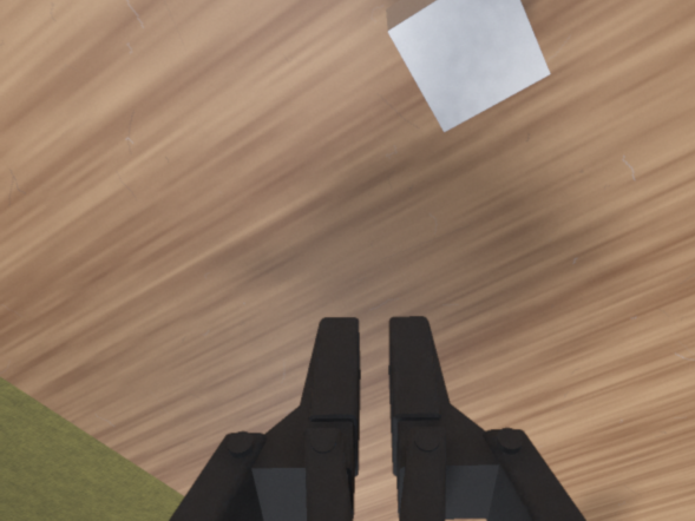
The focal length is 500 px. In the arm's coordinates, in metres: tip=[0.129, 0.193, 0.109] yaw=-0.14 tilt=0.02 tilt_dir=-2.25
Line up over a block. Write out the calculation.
Block: pixel (466, 39)
Spot straight below the gripper: (374, 234)
Offset right in the image ≈ 0.021 m
Offset up in the image ≈ 0.069 m
Image right, in the arm's axes = (cos(yaw), sin(yaw)) = (cos(-0.14), sin(-0.14)) = (0.990, -0.140)
Image up, in the arm's axes = (-sin(yaw), cos(yaw)) = (0.140, 0.990)
Move = offset right × image right + offset up × image up = 0.021 × (0.990, -0.140) + 0.069 × (0.140, 0.990) = (0.030, 0.065) m
Goal = tip + move = (0.129, 0.193) + (0.030, 0.065) = (0.159, 0.258) m
Length of the move = √(0.030² + 0.065²) = 0.072 m
Lined up before moving (within 0.02 m)? 0.072 ≥ 0.02, so no
